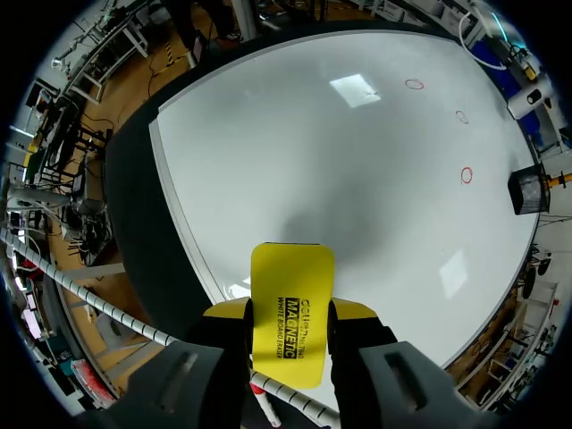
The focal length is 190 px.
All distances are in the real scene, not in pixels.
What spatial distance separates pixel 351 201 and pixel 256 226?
0.097 meters

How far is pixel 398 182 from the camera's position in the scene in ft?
0.583

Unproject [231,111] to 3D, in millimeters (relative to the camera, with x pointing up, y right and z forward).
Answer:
(130, -71, 193)

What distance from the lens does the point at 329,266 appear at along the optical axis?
9.7 centimetres

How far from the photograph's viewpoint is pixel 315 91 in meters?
0.190

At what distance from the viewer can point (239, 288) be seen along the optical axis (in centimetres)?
17.8

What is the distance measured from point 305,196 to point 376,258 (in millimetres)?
96

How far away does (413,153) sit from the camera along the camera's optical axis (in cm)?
17.9

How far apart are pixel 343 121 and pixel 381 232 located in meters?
0.127

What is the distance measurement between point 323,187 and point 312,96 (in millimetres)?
115

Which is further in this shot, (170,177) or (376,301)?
(170,177)

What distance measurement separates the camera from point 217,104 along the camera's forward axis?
19.6cm

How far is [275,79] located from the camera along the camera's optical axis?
194 millimetres

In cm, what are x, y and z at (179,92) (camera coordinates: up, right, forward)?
(19.5, -17.1, 20.3)

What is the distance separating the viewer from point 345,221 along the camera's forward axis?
17.8 cm

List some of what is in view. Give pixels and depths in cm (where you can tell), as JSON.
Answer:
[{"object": "holder", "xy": [529, 191]}, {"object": "red rings", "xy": [462, 117]}, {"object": "eraser", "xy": [292, 308], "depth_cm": 9.3}]
